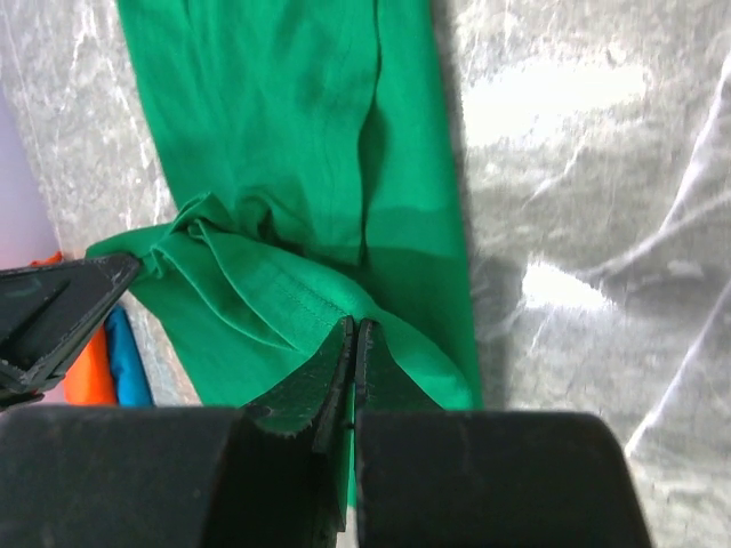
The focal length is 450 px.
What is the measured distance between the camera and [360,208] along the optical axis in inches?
7.73

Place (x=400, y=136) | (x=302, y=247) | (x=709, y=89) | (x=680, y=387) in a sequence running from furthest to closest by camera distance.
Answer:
(x=302, y=247) → (x=400, y=136) → (x=680, y=387) → (x=709, y=89)

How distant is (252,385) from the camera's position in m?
0.275

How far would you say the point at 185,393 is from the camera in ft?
1.488

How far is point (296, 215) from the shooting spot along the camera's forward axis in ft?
0.727

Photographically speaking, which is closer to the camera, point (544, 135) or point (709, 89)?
point (709, 89)

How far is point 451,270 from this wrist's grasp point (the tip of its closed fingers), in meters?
0.052

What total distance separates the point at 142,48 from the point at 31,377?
0.632ft

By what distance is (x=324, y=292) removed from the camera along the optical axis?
17.1cm

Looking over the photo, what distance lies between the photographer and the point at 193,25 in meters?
0.233

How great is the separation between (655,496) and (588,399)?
0.136ft

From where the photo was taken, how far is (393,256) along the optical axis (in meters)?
0.198

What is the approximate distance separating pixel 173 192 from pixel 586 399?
272 mm

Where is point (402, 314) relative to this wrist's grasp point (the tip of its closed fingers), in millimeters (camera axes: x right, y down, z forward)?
(18, 1, 54)

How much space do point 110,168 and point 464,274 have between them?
1.192 ft

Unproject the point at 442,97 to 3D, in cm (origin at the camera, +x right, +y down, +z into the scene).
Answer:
(2.5, -6.4, 16.3)

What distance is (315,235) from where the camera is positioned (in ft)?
0.715

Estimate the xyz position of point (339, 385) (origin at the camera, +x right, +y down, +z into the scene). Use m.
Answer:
(-0.007, 0.023, 0.089)

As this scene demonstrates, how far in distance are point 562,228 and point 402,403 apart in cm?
10.5

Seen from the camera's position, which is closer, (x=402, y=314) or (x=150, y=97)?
(x=402, y=314)

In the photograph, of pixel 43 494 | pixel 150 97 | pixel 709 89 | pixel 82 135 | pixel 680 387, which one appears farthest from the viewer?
pixel 82 135

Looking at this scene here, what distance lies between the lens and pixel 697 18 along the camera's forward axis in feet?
0.380

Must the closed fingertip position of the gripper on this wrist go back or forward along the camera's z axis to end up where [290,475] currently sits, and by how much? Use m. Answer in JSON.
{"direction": "back", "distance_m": 0.098}

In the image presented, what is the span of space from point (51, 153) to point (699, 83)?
0.592 m

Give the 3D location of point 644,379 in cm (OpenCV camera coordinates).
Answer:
(9.3, 3.7, 15.3)

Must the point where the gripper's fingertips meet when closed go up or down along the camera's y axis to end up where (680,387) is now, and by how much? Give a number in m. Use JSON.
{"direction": "down", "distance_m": 0.020}

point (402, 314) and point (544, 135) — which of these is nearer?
point (544, 135)
